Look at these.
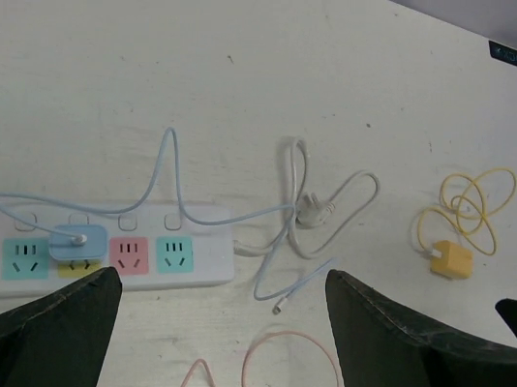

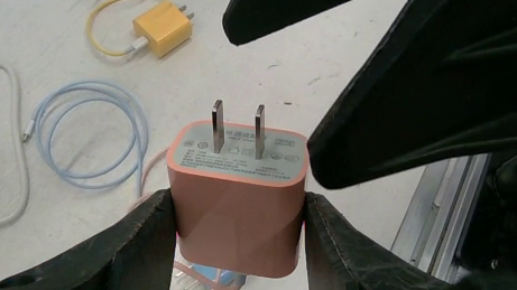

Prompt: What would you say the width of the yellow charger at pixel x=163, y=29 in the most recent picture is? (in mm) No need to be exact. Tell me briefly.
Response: My estimate is 45 mm.

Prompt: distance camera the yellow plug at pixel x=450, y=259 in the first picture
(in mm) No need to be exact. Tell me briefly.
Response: The depth is 489 mm.

